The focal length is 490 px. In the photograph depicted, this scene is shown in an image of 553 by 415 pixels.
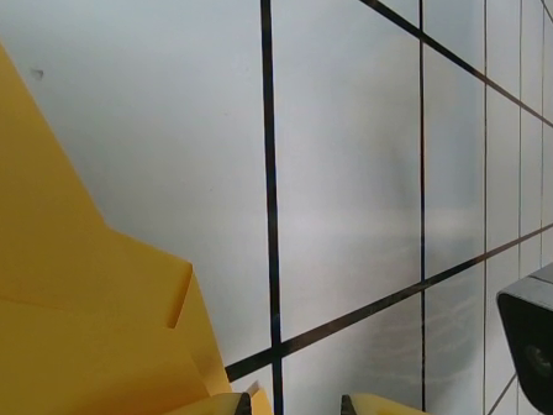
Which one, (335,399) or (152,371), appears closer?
(152,371)

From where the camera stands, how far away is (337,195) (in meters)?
0.143

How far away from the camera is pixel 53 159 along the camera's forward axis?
73mm

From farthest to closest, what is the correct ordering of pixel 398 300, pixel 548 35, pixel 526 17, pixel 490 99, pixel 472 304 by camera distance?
1. pixel 548 35
2. pixel 526 17
3. pixel 490 99
4. pixel 472 304
5. pixel 398 300

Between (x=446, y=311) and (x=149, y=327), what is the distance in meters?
0.173

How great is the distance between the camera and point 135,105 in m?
0.088

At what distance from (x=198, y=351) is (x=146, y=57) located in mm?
56

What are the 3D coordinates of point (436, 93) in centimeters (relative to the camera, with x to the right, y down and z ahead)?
(6.9, -4.9, 21.2)

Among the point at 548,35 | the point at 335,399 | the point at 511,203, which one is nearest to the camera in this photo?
the point at 335,399

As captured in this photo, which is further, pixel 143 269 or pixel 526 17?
pixel 526 17

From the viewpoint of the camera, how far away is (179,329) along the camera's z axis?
0.092 metres

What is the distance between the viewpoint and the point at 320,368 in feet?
0.443

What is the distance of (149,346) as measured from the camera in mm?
83

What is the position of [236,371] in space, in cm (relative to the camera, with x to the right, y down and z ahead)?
(-0.9, 3.7, 10.7)

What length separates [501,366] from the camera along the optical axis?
0.316 m

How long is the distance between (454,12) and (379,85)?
96 millimetres

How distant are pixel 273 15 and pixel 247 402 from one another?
0.088m

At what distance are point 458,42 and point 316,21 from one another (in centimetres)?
13.1

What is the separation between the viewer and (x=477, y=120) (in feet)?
0.861

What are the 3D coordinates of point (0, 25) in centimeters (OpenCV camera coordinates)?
(-3.8, -2.5, 7.0)

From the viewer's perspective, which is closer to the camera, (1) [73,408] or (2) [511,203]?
(1) [73,408]

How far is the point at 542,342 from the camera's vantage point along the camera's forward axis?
12.5 centimetres
